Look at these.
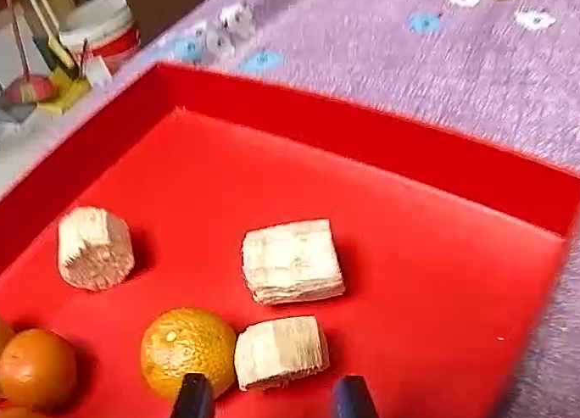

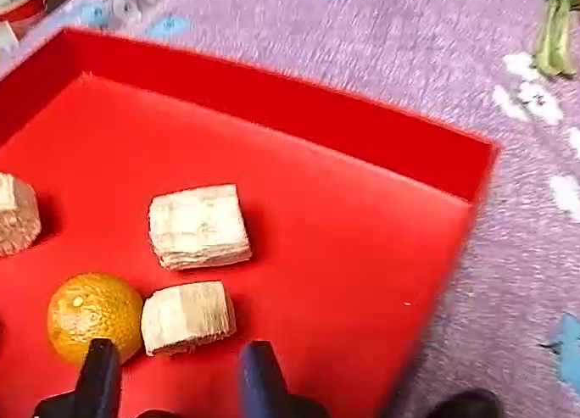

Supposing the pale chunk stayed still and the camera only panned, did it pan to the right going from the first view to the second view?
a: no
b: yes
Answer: b
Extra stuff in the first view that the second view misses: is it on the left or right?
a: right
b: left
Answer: b
